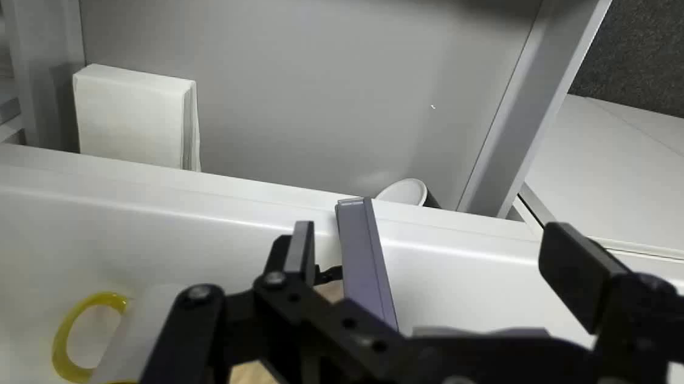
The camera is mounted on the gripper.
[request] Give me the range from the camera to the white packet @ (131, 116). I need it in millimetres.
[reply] Depth: 445 millimetres.
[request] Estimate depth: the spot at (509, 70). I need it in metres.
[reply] That's 0.50 metres.
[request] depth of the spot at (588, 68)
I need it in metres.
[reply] The camera is 1.24 metres from the spot at (588, 68).
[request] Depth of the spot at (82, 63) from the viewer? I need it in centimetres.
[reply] Approximately 45 centimetres.
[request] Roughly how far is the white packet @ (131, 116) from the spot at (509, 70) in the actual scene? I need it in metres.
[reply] My estimate is 0.43 metres.
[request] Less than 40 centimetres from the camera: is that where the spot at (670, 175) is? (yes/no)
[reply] No
